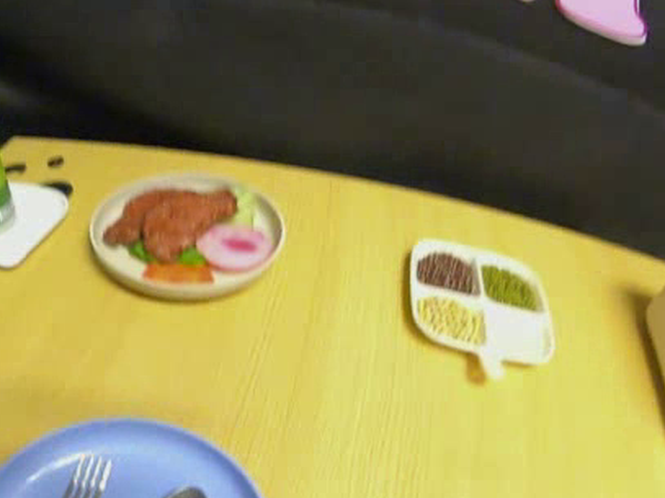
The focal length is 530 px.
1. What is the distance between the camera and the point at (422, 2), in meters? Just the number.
0.600
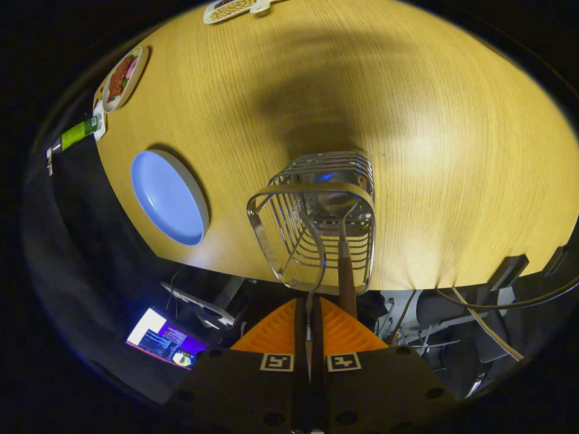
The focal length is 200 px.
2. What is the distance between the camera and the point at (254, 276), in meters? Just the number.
0.396
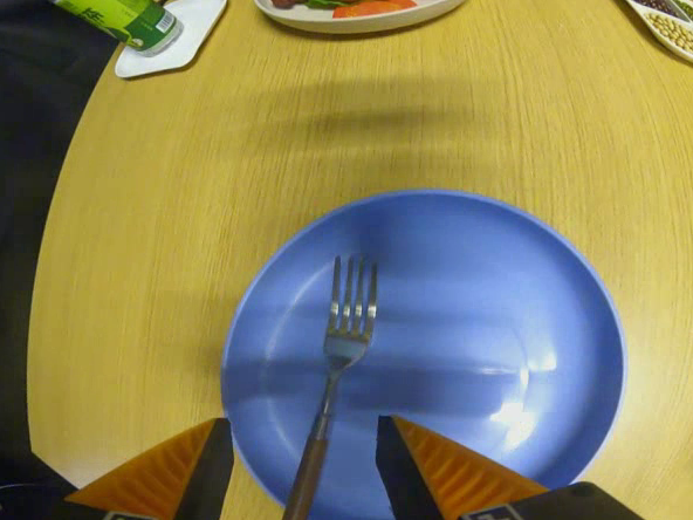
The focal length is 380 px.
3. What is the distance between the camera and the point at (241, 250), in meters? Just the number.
0.252
